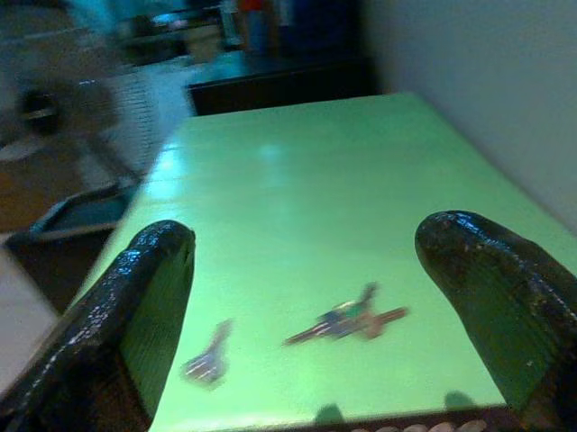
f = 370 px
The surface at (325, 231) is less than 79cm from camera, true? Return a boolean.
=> true
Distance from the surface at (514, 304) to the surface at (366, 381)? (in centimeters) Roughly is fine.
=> roughly 19cm
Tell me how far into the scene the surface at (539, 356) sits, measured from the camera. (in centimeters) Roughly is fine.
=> It's roughly 6cm from the lens.
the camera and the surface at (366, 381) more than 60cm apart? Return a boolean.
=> false
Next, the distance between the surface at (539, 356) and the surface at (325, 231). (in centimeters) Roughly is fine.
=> I'd say 30cm.
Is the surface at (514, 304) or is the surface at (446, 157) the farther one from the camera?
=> The surface at (446, 157).
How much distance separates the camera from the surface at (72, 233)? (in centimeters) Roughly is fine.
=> Roughly 87cm.
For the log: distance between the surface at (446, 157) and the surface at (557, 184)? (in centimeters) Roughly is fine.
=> My estimate is 15cm.
